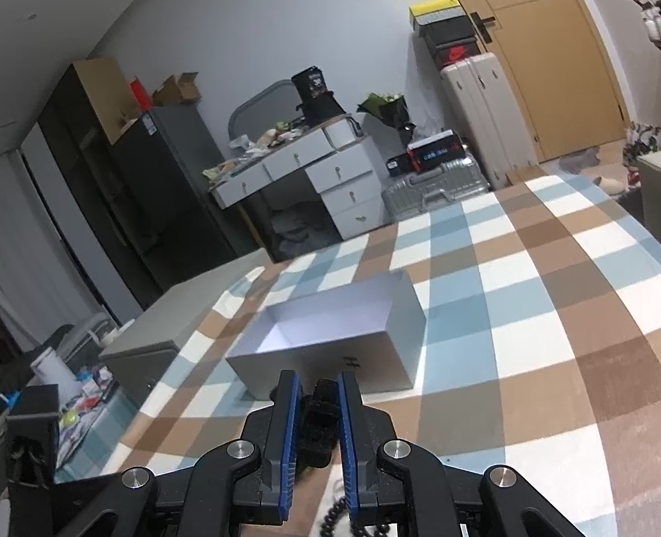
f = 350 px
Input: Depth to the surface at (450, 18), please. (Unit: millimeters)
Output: 1324
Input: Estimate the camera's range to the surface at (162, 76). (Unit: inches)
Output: 86.1
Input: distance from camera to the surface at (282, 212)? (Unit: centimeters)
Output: 229.0
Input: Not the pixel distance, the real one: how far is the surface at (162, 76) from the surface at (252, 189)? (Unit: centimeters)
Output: 138.1
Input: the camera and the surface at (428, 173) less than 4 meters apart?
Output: yes
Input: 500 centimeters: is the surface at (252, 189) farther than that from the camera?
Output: no
